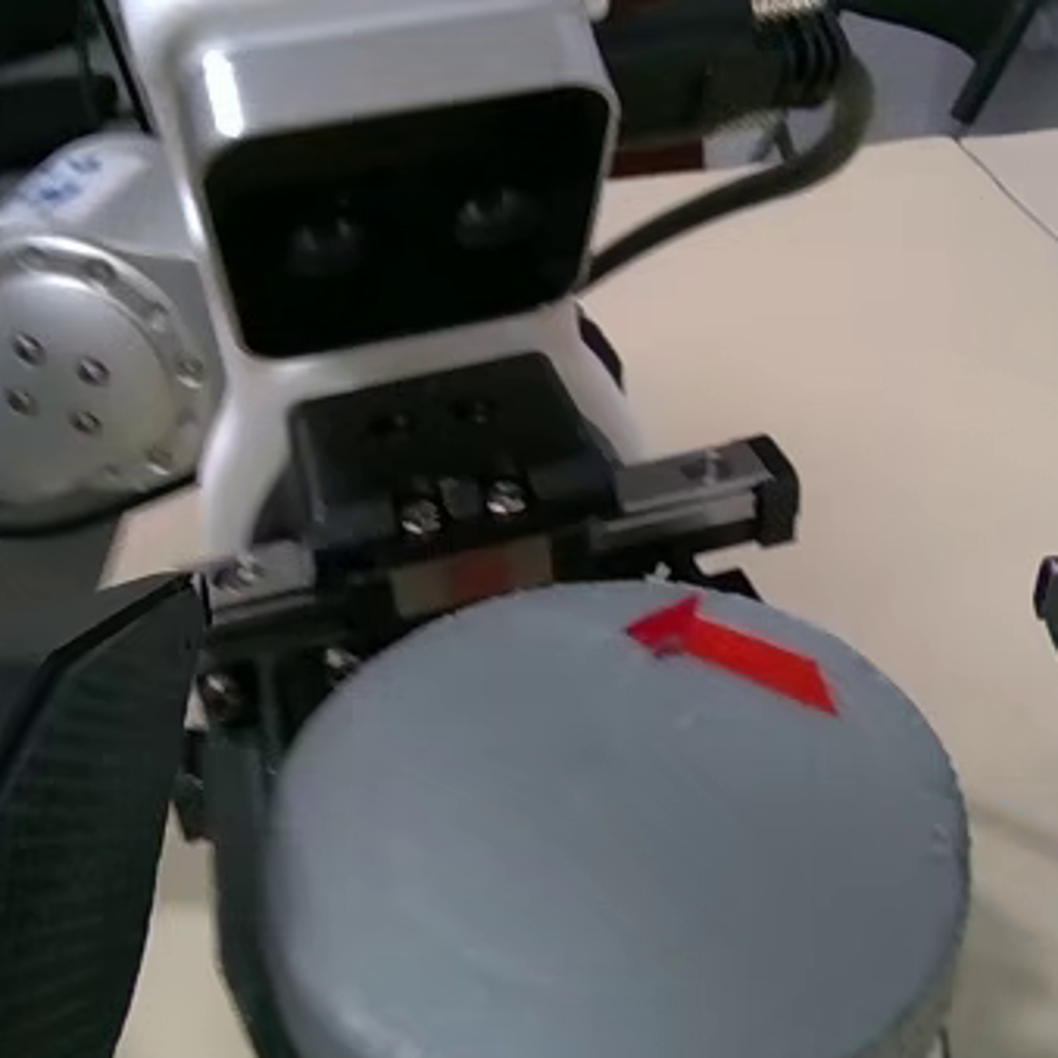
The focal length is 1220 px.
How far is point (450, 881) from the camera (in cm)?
8.5
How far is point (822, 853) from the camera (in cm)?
8.6
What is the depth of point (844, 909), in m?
0.082
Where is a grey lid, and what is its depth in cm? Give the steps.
Position in the image: (619, 912)
Edges: (269, 900), (965, 900)
Apparent span = 965 − 269 = 696 px
True span ≈ 5.0 cm
Depth = focal length × true span ÷ apparent span = 1220 × 5.0 ÷ 696 = 8.8 cm
